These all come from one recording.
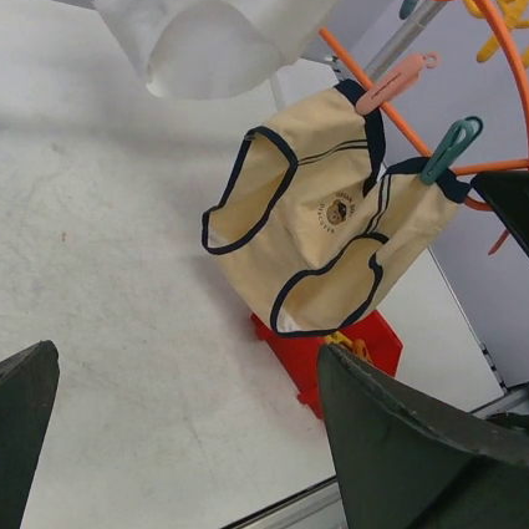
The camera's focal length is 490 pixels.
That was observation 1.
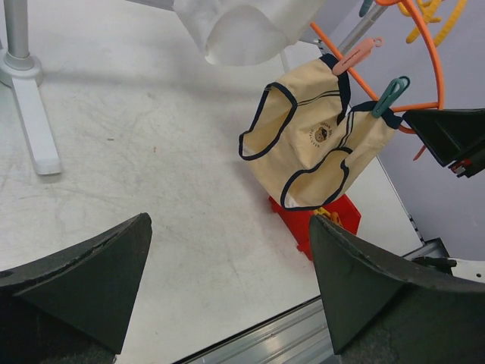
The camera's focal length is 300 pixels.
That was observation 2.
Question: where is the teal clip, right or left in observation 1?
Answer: Right

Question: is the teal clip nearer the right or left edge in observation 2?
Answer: Right

